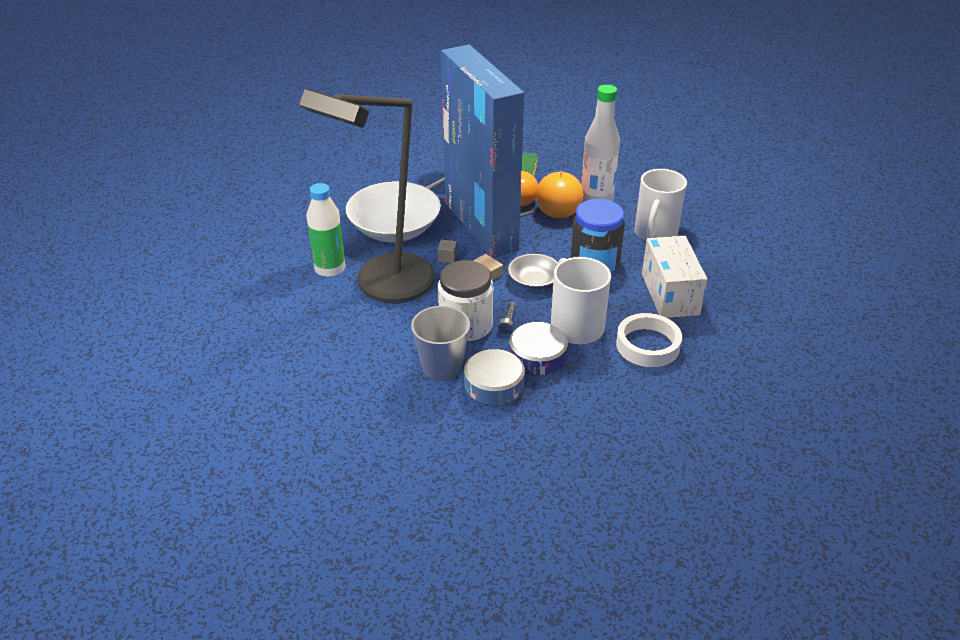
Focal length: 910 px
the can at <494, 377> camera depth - 4.1 feet
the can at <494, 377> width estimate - 0.3 feet
